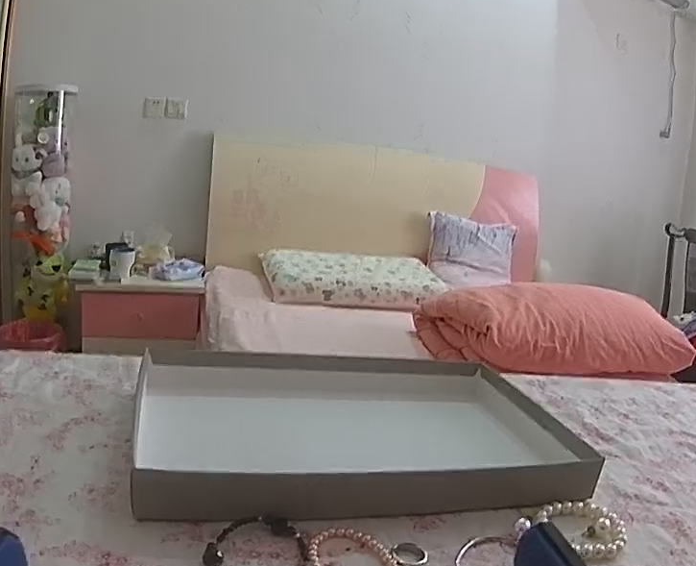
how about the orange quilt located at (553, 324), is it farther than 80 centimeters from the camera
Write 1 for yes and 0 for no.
1

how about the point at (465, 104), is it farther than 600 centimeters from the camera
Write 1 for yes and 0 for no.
0

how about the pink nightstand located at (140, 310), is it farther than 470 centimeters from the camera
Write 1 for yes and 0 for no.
0

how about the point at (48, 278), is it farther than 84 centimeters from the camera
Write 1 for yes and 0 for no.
1

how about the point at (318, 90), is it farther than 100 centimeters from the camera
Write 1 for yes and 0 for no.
1

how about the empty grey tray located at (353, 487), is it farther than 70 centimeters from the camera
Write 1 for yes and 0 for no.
0

